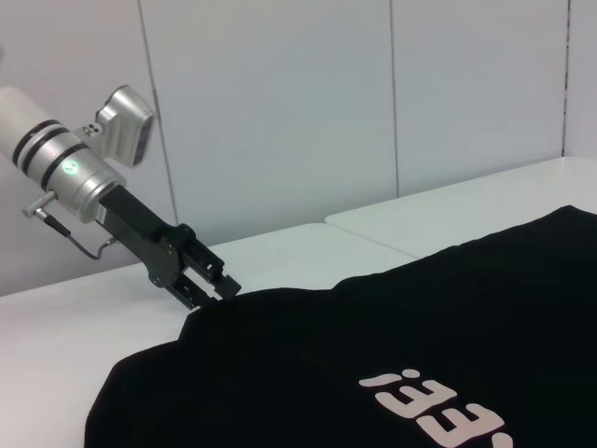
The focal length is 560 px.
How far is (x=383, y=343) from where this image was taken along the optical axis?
0.484 metres

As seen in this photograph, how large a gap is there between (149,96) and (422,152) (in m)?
0.483

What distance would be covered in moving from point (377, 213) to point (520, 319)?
1.389ft

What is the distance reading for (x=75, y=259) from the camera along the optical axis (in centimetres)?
80.9

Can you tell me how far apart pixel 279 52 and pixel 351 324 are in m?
0.499

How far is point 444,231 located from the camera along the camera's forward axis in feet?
2.594

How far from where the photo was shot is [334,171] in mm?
953

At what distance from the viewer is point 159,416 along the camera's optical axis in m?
0.412

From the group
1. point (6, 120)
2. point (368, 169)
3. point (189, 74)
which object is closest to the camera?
point (6, 120)

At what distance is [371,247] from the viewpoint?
2.481ft

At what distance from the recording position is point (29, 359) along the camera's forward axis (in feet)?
1.806

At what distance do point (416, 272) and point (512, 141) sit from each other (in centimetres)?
57.5

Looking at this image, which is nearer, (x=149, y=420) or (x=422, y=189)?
(x=149, y=420)

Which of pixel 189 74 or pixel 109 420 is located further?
pixel 189 74

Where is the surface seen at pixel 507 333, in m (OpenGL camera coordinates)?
(0.175, -0.093, -0.490)

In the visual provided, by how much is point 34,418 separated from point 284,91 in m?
0.592

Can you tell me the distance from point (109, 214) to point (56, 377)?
0.517 ft

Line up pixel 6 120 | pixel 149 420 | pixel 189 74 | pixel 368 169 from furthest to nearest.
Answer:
pixel 368 169 → pixel 189 74 → pixel 6 120 → pixel 149 420

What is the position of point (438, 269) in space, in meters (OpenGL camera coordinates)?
(0.152, -0.050, -0.640)

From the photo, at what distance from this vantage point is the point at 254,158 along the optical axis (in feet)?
2.918

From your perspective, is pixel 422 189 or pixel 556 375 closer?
pixel 556 375

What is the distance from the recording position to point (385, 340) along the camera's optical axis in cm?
49.1

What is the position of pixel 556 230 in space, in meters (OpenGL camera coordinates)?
(0.322, -0.006, -0.730)
